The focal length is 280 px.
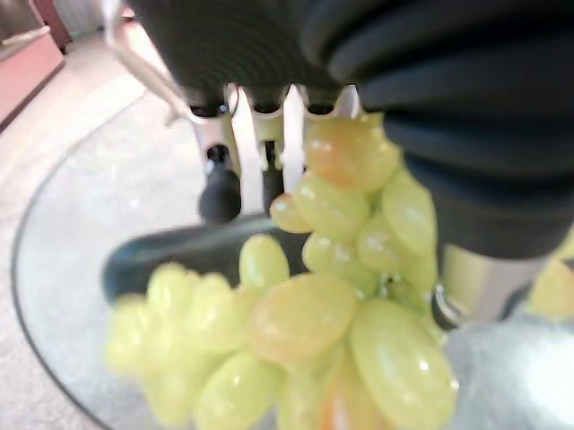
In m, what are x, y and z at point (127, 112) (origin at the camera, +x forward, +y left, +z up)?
(0.347, 0.206, 0.146)

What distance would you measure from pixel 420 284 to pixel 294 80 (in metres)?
0.078

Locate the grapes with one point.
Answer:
[333,295]

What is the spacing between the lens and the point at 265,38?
70mm

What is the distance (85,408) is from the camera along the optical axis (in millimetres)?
138

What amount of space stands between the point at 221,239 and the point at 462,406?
0.550 feet

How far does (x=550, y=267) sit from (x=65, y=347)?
230 mm

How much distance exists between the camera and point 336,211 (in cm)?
10.4

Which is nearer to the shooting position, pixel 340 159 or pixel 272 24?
pixel 272 24

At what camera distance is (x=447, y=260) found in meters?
0.066

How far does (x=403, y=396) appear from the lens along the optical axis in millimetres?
77

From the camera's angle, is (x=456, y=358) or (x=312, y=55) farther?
(x=456, y=358)

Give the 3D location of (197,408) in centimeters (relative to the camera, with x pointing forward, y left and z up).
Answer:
(10.0, 3.5, -6.4)

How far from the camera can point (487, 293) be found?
0.208 feet

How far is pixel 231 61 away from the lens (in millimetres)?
80

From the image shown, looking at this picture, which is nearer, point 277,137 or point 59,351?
point 277,137

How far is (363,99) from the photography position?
0.212 feet

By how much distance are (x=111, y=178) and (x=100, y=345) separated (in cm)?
17.5
